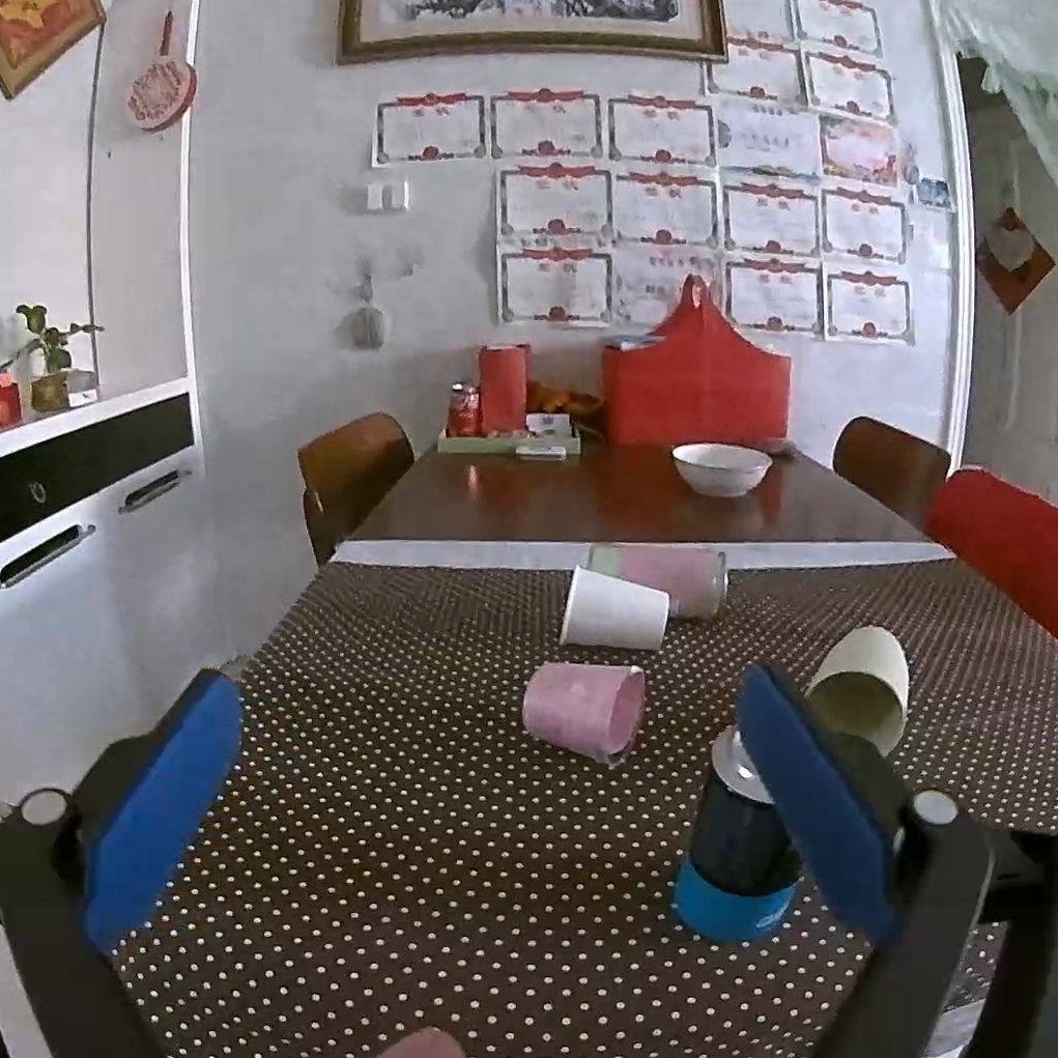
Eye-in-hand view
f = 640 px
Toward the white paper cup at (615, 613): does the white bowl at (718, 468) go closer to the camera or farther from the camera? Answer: Closer.
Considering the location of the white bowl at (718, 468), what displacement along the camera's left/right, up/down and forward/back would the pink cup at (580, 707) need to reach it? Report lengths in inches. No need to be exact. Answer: Right 12 inches, up 7 inches, forward 22 inches.
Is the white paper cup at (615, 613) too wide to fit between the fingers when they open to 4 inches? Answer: No.
